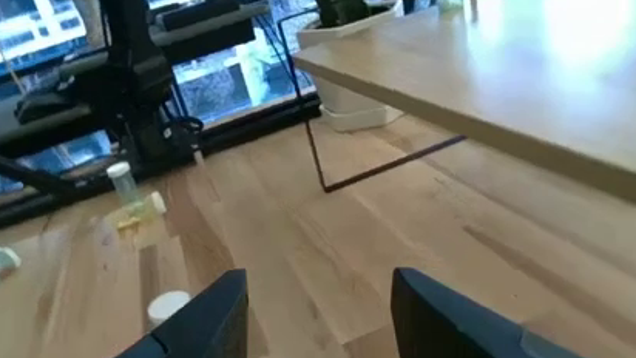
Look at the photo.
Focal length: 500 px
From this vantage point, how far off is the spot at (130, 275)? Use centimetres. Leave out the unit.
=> 46.9
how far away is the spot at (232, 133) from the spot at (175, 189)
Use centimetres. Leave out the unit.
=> 14.4
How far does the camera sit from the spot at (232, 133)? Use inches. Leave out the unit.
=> 29.6
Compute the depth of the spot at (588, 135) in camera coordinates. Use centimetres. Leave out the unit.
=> 18.1
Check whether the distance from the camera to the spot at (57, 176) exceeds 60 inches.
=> no
